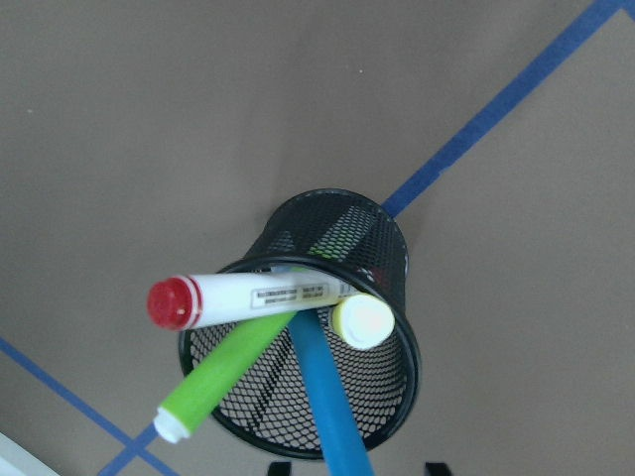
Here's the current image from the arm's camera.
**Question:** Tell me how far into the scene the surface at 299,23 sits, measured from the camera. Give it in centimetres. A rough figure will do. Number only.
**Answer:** 21

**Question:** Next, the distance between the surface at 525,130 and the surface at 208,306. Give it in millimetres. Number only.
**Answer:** 166

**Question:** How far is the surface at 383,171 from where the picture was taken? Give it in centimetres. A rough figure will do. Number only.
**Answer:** 23

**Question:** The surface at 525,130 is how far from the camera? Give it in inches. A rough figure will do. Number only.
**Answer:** 8

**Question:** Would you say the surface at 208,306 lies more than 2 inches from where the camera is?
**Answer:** yes

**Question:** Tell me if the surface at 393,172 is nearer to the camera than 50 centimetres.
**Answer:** yes

